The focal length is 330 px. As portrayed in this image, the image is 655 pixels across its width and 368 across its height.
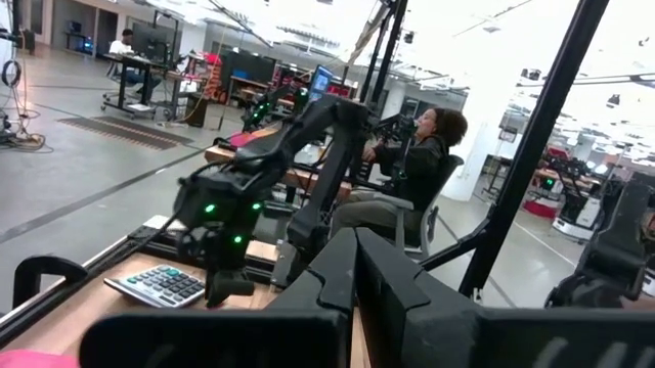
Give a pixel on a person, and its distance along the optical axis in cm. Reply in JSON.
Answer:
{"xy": [416, 168], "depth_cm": 171.3}

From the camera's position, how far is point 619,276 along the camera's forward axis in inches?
25.94

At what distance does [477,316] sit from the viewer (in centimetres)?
3.9

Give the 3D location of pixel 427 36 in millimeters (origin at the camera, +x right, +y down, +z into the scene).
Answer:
(1370, -2109, 4621)

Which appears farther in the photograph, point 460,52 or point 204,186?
point 460,52

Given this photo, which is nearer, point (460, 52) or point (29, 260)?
point (29, 260)

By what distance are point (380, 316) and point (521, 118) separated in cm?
559.5

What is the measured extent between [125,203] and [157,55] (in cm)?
299.2

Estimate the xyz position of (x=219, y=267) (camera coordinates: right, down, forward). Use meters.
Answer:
(-0.168, 0.124, 0.506)

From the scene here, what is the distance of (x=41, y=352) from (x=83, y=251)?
6.452ft

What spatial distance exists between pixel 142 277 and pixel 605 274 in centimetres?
90.4

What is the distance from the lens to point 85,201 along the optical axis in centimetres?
256.9

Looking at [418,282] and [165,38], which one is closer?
[418,282]

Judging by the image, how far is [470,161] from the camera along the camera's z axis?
4.838m

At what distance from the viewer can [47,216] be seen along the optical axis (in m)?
2.268

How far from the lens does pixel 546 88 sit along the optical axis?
603 mm

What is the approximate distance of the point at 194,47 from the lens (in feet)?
16.117

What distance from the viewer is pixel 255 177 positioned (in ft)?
1.583
